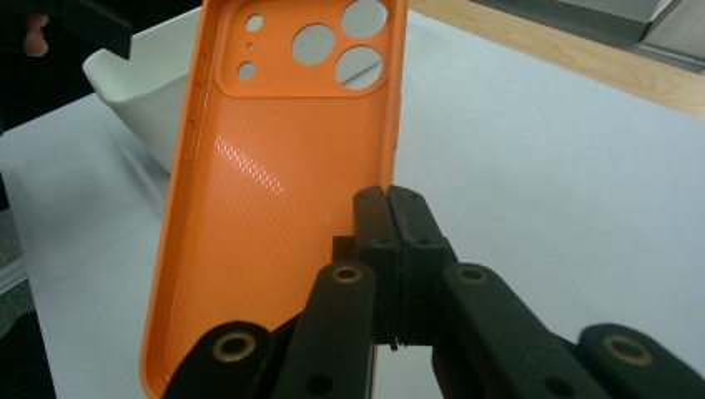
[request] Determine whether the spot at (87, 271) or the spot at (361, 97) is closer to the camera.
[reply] spot at (361, 97)
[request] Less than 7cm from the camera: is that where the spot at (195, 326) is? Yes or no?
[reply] No.
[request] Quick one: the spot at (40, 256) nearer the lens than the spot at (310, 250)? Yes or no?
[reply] No.
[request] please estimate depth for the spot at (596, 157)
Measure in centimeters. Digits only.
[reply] 29.5
